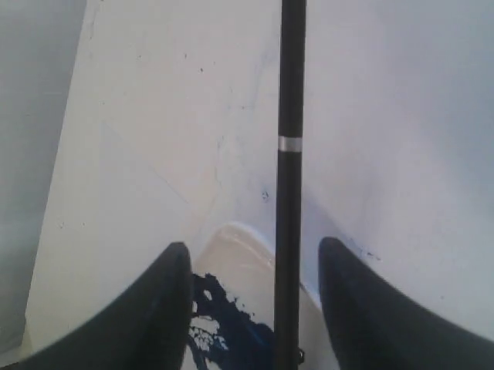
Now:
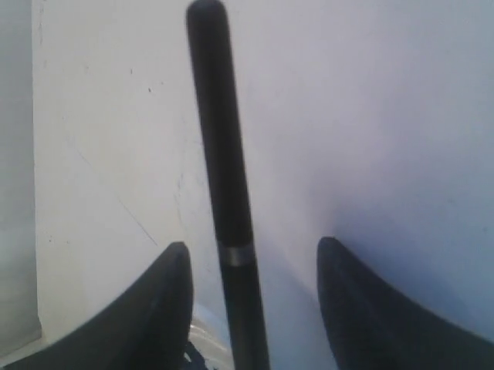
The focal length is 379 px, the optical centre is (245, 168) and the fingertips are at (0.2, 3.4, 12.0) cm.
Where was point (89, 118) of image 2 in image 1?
[131, 100]
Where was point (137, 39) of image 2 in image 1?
[195, 29]
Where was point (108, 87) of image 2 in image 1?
[158, 71]
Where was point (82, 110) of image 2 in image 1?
[125, 94]
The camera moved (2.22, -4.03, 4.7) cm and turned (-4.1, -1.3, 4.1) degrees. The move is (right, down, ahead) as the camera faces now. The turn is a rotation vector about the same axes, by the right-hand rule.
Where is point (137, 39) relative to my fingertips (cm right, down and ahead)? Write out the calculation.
Match in image 1: (195, 29)
Lens distortion: small
Without the rotation = (195, 29) rotated by (4.1, 1.3, -4.1) degrees = (191, 2)
Parallax in x = 191 − 137 = 54 px
Pixels from centre = 191 − 245 = -54 px
Depth = (focal length × move right − pixels from centre × move ahead) / parallax = (379 × 2.22 − (-54) × 4.7) / 54 = (841.38 − (-253.8)) / 54 = 1095.18 / 54 = 20.3 cm
Right of the camera = (x − centre x) × depth / focal length = (137 − 245) × 20.3 / 379 = -5.8 cm
Down from the camera = (y − centre y) × depth / focal length = (39 − 168) × 20.3 / 379 = -6.9 cm
Offset = (right, down, depth) − fingertips = (-5.8, -6.9, 20.3) − (0.2, 3.4, 12.0) = (-6.0, -10.3, 8.3) cm
Would the fingertips close on that exact spot? no
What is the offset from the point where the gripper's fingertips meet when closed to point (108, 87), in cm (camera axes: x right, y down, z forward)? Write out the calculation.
Match in image 1: (158, 71)
Lens distortion: small
Without the rotation = (158, 71) rotated by (4.1, 1.3, -4.1) degrees = (158, 48)
Parallax in x = 158 − 108 = 50 px
Pixels from centre = 158 − 245 = -87 px
Depth = (focal length × move right − pixels from centre × move ahead) / parallax = (379 × 2.22 − (-87) × 4.7) / 50 = (841.38 − (-408.9)) / 50 = 1250.28 / 50 = 25.0 cm
Right of the camera = (x − centre x) × depth / focal length = (108 − 245) × 25.0 / 379 = -9.0 cm
Down from the camera = (y − centre y) × depth / focal length = (87 − 168) × 25.0 / 379 = -5.3 cm
Offset = (right, down, depth) − fingertips = (-9.0, -5.3, 25.0) − (0.2, 3.4, 12.0) = (-9.2, -8.7, 13.0) cm
Would the fingertips close on that exact spot? no
